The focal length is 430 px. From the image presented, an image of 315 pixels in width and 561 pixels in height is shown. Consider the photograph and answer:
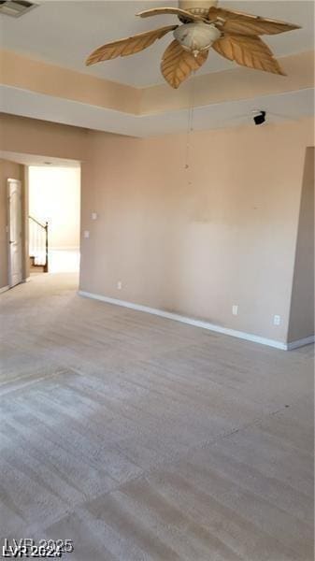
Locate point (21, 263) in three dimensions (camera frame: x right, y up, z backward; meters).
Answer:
(-2.63, 0.33, -8.38)

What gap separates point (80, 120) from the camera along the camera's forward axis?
4.96 metres

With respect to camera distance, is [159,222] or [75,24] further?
[159,222]

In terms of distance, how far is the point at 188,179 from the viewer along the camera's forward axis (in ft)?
19.1

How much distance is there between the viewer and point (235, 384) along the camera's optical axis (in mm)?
3904

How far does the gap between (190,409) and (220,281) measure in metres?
2.49

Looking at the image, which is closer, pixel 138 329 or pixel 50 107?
pixel 50 107

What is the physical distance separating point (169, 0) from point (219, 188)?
288cm

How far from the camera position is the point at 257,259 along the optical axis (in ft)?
17.0

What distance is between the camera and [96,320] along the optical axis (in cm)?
600

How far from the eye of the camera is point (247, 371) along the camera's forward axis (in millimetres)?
4238

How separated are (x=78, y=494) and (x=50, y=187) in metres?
12.7

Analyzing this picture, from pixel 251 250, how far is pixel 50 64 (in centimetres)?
295

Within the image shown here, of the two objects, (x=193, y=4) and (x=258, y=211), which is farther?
(x=258, y=211)

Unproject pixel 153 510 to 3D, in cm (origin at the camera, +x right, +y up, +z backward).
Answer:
(-2, -119, -225)

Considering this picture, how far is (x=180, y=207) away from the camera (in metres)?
5.99

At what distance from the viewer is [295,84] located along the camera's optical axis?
3.66 metres

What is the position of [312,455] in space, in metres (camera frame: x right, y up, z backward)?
(0.99, -1.12, -2.79)

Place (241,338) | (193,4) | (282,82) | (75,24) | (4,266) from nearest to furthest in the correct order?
(193,4) → (75,24) → (282,82) → (241,338) → (4,266)

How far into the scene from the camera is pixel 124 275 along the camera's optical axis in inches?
270

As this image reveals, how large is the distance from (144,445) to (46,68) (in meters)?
3.33

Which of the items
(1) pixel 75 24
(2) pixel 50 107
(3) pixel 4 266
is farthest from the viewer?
(3) pixel 4 266

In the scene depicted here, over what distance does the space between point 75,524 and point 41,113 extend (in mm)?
3990
